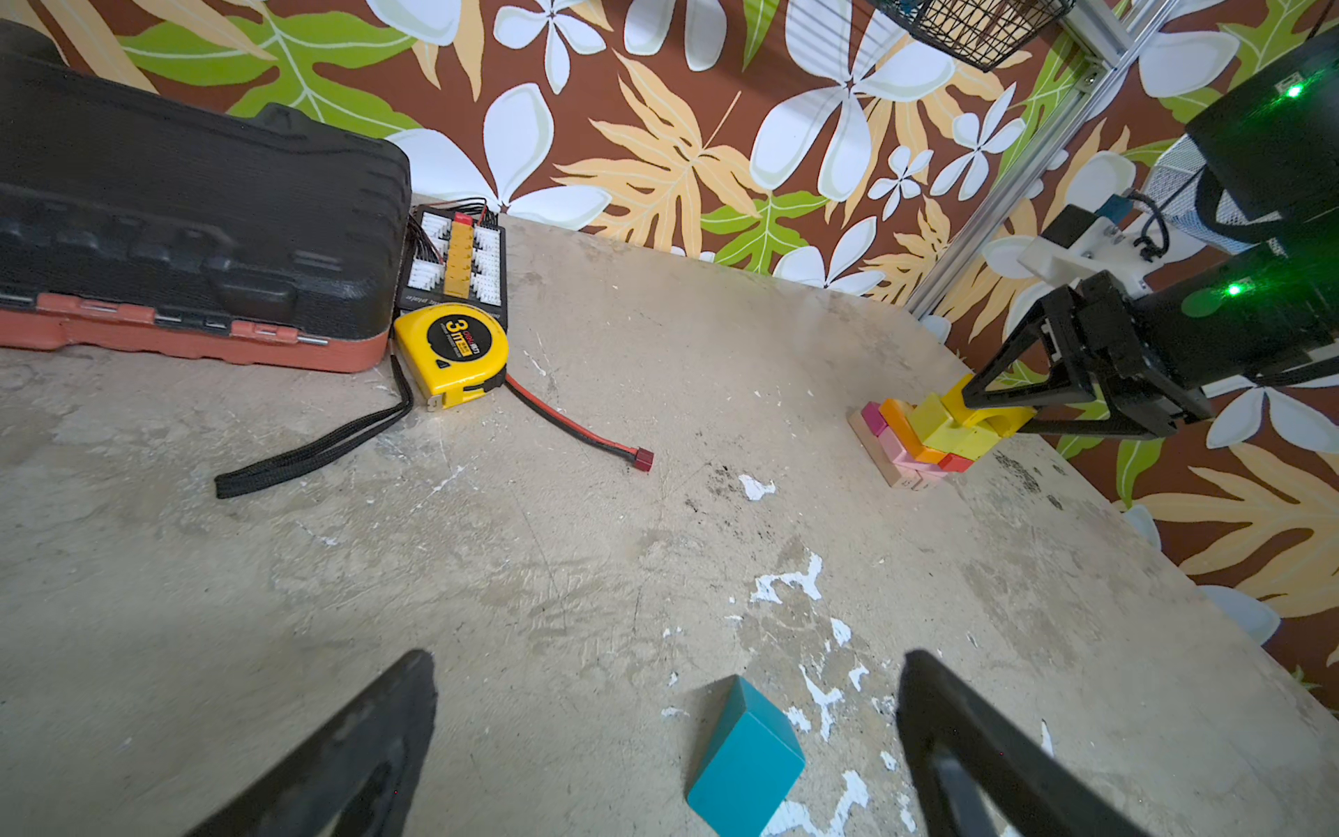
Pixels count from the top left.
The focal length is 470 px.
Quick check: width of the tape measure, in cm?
About 5.6 cm.
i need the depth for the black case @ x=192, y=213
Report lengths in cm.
About 21.5 cm.
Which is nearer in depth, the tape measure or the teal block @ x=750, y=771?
The teal block.
